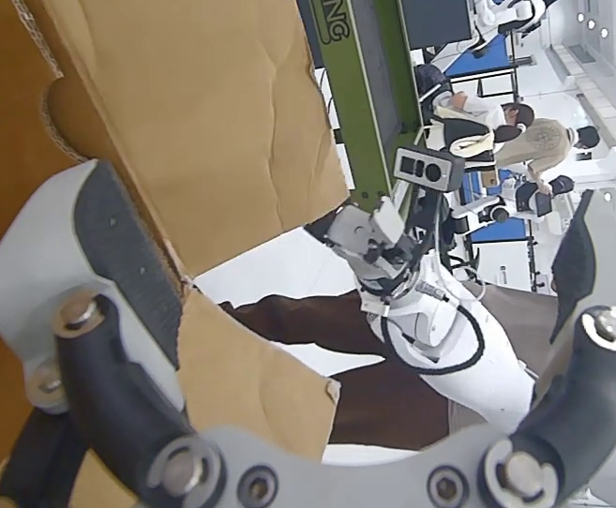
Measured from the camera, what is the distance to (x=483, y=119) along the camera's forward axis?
262.4 cm

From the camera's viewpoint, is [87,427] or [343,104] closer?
[87,427]

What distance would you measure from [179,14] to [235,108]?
0.05m

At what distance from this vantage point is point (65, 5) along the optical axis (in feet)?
0.58

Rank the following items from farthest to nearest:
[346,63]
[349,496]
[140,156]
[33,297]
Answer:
[346,63] → [140,156] → [33,297] → [349,496]

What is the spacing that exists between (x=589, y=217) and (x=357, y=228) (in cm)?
27.2

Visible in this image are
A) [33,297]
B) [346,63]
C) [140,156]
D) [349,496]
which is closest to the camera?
[349,496]

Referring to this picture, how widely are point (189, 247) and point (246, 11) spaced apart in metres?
0.12

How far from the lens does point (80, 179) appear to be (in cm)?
10.0

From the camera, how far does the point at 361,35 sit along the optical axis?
0.73 meters

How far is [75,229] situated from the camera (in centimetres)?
8.9

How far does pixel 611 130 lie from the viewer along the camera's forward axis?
604.4 centimetres

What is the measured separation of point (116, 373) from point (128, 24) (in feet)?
0.56

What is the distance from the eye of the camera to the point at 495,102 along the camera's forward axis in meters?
2.80

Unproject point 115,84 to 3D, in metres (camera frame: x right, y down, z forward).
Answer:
(-0.086, -0.075, 0.197)

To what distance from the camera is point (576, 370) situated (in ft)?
0.23

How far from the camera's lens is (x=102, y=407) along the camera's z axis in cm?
7.5

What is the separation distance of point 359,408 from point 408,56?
808 mm

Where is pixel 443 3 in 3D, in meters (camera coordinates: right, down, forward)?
(0.362, -0.675, 1.091)

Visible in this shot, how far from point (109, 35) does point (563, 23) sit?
822.0 cm

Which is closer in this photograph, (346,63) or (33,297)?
(33,297)

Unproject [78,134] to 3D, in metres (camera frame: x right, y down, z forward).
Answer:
(-0.104, -0.054, 0.205)
